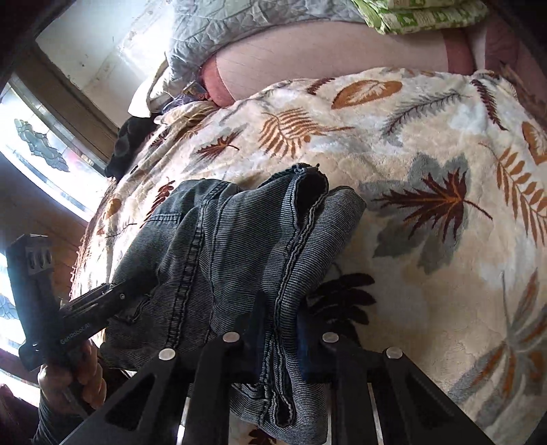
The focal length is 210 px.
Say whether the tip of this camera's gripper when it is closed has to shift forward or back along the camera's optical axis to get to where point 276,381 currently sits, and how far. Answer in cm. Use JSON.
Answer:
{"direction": "back", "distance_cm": 3.1}

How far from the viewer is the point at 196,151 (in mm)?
421

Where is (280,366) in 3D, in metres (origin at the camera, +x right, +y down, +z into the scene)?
(0.002, 0.069, 0.101)

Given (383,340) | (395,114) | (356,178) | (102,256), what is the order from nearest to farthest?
1. (383,340)
2. (356,178)
3. (395,114)
4. (102,256)

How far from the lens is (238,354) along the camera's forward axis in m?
0.071

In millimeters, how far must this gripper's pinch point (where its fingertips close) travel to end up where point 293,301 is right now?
26

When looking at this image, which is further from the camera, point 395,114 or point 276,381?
point 395,114

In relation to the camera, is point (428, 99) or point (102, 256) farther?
point (102, 256)

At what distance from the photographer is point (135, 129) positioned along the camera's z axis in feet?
2.019

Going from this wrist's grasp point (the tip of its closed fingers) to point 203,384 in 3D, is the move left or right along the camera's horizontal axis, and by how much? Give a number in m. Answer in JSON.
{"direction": "left", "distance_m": 0.024}

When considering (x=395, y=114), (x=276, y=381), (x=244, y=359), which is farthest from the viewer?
(x=395, y=114)

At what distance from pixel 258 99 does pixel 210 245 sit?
45.1 cm

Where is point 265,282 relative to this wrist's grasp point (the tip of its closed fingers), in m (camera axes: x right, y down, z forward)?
(-0.008, -0.012, -0.008)

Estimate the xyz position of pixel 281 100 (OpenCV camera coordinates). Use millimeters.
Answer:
(11, -306, 383)

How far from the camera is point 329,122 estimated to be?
27.8 cm

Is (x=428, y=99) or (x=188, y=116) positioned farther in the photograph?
(x=188, y=116)

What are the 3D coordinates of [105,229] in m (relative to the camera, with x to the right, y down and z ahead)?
(-0.456, -0.030, 0.420)

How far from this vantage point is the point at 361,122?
25.6 centimetres

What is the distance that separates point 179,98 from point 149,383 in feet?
2.608

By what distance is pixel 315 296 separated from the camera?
0.179 meters

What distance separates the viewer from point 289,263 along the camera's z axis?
0.378 ft

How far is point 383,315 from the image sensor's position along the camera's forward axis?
148mm

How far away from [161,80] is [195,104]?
0.192m

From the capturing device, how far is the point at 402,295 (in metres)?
0.147

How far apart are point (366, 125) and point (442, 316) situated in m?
0.261

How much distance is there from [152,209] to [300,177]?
1.226 feet

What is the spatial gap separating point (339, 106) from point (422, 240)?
0.265 m
